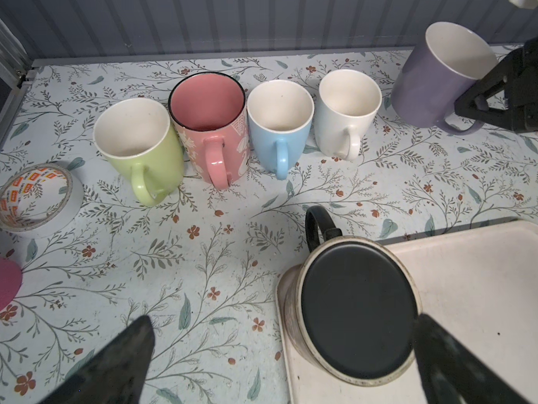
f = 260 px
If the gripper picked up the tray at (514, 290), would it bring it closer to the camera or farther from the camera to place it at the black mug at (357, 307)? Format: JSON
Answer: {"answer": "closer"}
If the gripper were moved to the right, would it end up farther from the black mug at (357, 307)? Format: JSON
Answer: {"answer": false}
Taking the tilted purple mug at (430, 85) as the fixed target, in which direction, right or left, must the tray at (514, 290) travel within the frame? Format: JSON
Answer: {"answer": "left"}
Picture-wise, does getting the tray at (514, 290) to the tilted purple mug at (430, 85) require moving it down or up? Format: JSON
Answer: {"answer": "up"}
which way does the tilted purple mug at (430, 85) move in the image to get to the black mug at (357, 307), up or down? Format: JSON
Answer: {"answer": "down"}
